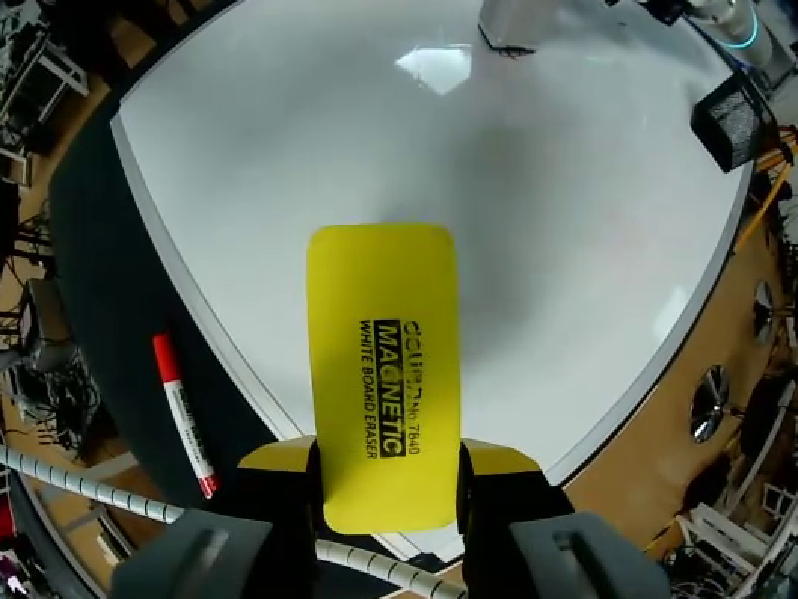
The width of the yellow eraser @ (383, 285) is 4.3 cm.
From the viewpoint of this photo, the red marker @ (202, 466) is 19.1 cm away.
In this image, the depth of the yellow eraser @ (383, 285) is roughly 9.4 cm.
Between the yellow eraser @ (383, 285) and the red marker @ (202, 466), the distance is 21.7 cm.
